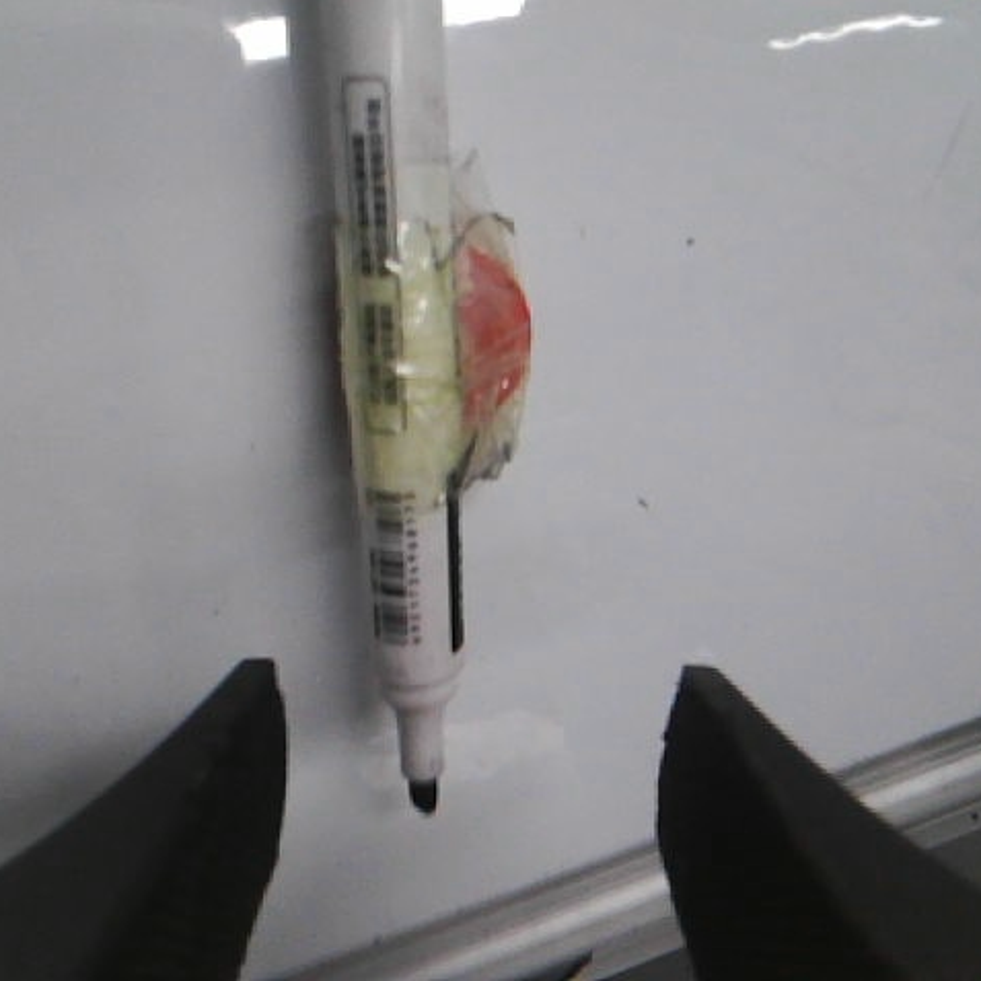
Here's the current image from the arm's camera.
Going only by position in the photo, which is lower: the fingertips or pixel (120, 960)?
Pixel (120, 960) is lower in the photo.
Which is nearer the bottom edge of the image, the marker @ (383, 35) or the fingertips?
The fingertips are nearer the bottom of the image than the marker @ (383, 35).
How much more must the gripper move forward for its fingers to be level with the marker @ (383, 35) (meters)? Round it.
About 0.04 meters.
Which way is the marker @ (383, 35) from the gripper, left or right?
That's left.
